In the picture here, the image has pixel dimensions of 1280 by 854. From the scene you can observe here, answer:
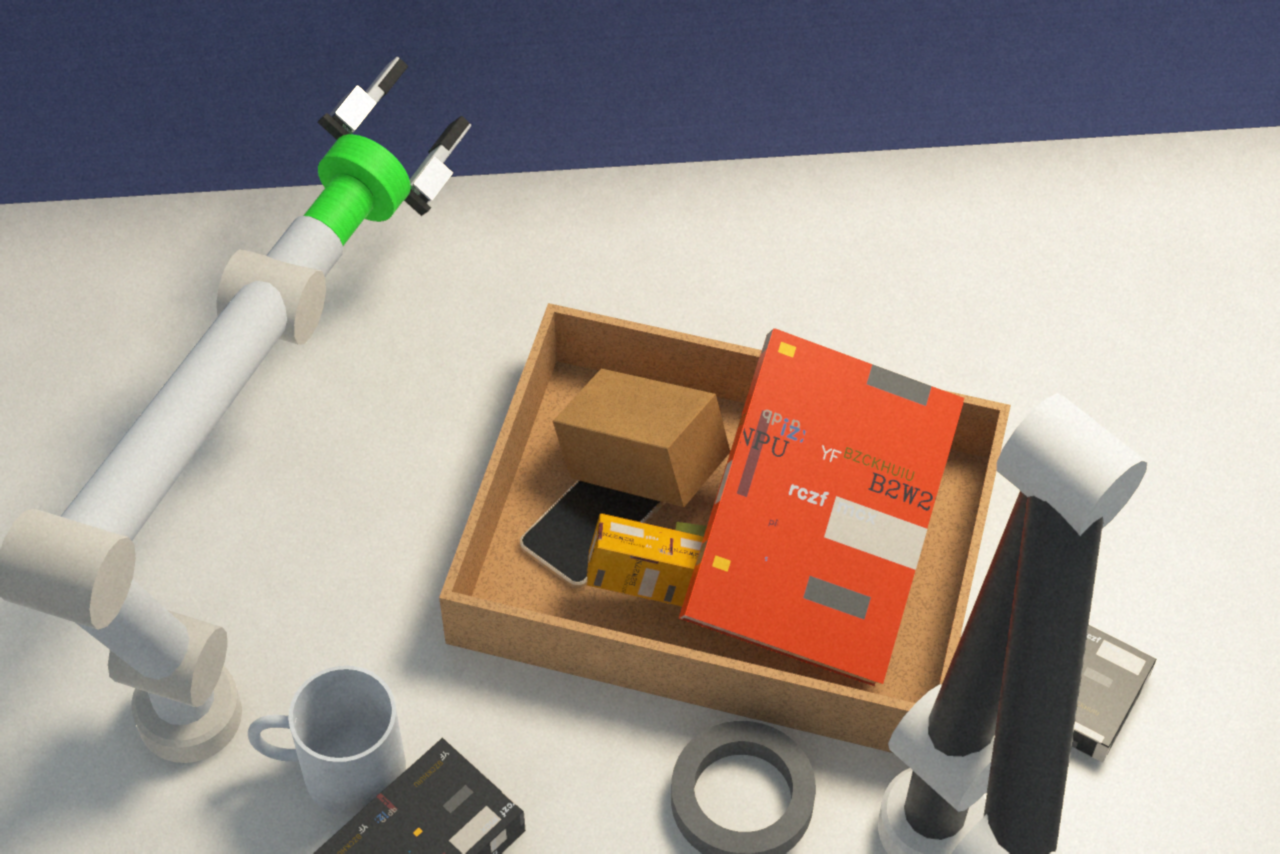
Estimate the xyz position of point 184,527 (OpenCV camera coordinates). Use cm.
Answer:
(-38.1, 8.4, 189.8)

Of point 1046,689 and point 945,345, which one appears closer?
point 1046,689

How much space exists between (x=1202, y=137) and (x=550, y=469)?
2.348 feet

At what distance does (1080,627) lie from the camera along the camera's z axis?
1385 millimetres

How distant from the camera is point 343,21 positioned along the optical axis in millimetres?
1936

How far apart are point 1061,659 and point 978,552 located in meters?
0.421

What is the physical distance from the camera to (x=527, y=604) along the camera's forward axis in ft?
6.086

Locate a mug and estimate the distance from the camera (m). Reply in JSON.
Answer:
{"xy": [340, 729], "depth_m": 1.790}

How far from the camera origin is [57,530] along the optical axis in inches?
57.80

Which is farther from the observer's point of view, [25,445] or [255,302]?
[25,445]

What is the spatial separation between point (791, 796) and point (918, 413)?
321 mm

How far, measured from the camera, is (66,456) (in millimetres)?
1938

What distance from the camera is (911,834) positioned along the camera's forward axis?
67.26 inches

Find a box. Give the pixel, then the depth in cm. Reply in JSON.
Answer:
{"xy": [642, 436], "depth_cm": 182.7}

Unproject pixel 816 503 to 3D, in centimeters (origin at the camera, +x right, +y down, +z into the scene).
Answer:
(13.9, 6.0, 178.6)

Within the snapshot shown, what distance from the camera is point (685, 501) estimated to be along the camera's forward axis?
184.5 cm

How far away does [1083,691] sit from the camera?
1784 mm

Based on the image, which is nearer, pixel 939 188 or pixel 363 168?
pixel 363 168

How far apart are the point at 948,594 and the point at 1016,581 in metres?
0.464
